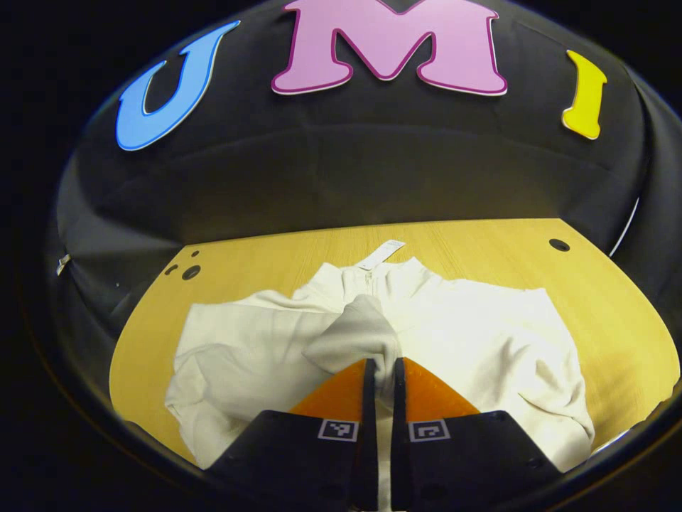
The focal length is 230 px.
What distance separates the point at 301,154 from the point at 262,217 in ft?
0.639

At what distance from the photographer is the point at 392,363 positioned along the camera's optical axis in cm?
12.9

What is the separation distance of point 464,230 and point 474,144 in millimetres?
213

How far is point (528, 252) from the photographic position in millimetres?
336

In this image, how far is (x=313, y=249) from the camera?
461mm

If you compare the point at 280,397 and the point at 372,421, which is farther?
the point at 280,397

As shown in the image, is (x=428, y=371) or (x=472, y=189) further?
(x=472, y=189)

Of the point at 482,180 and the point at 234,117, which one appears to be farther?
the point at 482,180

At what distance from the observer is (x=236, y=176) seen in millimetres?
384

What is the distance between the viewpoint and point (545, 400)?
11.2 cm

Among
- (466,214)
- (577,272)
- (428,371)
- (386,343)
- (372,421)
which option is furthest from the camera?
(466,214)

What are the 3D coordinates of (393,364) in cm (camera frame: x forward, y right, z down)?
(12.9, 3.1, 8.0)

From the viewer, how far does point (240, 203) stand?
0.446 metres

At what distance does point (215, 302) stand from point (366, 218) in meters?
0.359

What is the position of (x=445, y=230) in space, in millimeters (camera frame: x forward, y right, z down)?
(446, 222, -65)

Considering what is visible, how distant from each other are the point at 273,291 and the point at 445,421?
31.4 centimetres

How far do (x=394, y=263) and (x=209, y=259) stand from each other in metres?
0.445

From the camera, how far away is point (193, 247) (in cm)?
58.2

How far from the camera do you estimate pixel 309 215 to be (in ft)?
1.558

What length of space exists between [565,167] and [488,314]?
1.429 ft

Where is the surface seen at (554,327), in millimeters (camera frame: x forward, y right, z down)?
(179, 264, 105)

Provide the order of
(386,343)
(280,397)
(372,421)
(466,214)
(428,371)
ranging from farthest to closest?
(466,214) > (280,397) > (386,343) > (428,371) > (372,421)

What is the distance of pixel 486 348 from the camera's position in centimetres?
19.6
